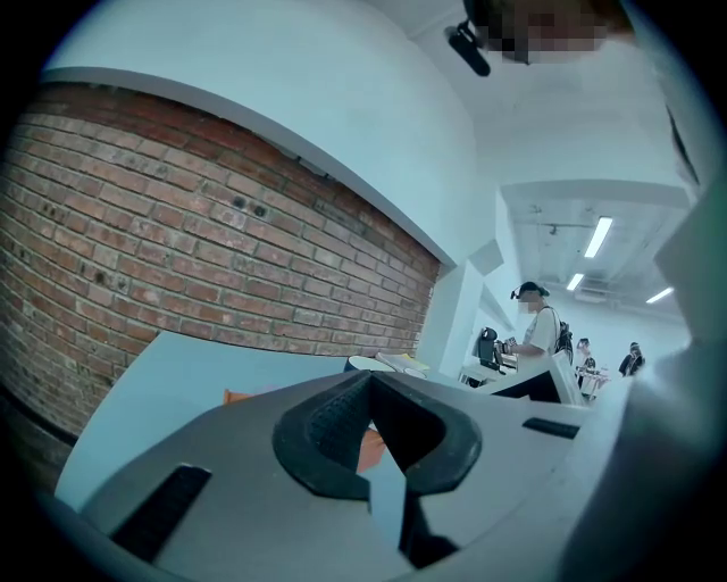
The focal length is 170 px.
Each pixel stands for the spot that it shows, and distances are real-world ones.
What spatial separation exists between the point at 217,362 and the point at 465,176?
1613 millimetres

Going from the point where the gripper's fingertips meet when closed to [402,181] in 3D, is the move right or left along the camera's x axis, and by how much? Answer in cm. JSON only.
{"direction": "right", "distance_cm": 14.0}

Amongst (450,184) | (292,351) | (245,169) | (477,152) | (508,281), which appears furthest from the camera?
(508,281)

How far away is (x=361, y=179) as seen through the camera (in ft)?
1.727

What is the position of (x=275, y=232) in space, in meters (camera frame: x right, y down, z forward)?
(-0.299, -0.188, 0.507)

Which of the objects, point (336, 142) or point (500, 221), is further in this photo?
point (500, 221)

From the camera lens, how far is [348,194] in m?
0.647

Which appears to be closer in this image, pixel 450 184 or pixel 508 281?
pixel 450 184

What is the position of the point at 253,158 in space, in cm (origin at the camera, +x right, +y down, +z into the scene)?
(-36.5, -42.5, 41.4)

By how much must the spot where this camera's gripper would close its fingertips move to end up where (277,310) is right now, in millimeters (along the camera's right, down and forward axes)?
(-312, 18, 435)

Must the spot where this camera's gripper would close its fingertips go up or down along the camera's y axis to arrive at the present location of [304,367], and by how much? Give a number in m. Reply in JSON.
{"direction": "down", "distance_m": 0.205}

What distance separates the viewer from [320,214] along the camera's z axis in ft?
1.945

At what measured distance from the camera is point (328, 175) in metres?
0.583

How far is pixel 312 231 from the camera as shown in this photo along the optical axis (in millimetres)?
586

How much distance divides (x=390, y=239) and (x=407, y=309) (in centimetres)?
41.1

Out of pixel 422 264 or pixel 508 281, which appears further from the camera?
pixel 508 281

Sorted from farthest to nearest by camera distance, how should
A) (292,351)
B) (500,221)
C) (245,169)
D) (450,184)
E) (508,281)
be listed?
(508,281), (500,221), (450,184), (292,351), (245,169)

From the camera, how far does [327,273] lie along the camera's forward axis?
644 mm

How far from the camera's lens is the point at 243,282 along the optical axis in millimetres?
468

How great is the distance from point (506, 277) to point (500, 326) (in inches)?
59.13

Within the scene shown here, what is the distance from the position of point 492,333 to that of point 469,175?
6.643 ft

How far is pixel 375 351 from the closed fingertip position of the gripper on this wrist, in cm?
79.3

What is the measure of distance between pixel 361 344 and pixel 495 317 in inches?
111.75

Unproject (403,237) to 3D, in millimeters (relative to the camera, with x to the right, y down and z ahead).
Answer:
(195, -280, 876)

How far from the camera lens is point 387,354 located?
36.08 inches

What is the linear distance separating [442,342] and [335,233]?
2.838 feet

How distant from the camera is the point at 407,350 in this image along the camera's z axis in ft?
3.365
